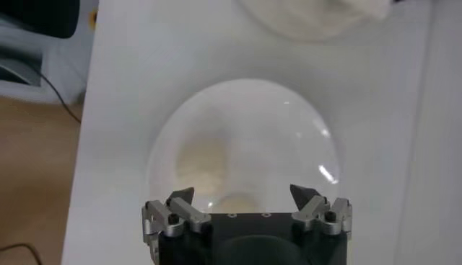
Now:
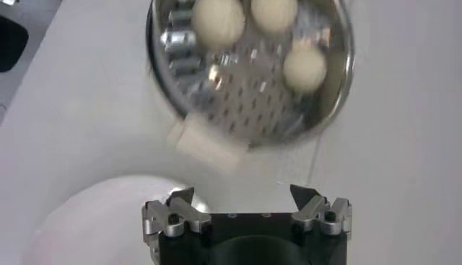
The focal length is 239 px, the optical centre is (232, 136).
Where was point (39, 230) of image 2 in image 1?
[154, 147]
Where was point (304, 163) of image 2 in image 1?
[417, 55]
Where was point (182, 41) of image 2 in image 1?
out of view
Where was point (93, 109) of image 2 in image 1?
[176, 15]
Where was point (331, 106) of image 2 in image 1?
out of view
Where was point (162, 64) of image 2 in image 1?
out of view
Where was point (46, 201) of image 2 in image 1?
[152, 121]
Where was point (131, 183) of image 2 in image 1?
[232, 92]
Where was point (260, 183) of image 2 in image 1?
[367, 83]
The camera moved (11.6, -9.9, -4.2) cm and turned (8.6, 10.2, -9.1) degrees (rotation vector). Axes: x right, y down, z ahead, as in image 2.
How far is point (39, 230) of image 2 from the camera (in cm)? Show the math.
Same point in image 1: (154, 147)
Lens distortion: small
With the camera's turn undone = (154, 147) rotated by (-8.6, -10.2, 9.1) degrees = (98, 168)
Disparity in y = 168 − 230 = -62 px
Pixels from centre = 168 − 136 = 32 px
Depth = (focal length × move down − pixels from centre × move ahead) ÷ disparity = (239 × (-9.9) − 32 × (-4.2)) ÷ (-62) = (-2366.1 − (-134.4)) ÷ (-62) = -2231.7 ÷ (-62) = 36.0 cm
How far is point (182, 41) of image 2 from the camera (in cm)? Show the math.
Same point in image 1: out of view, so can't triangulate
Depth by eye ≈ 33.0 cm
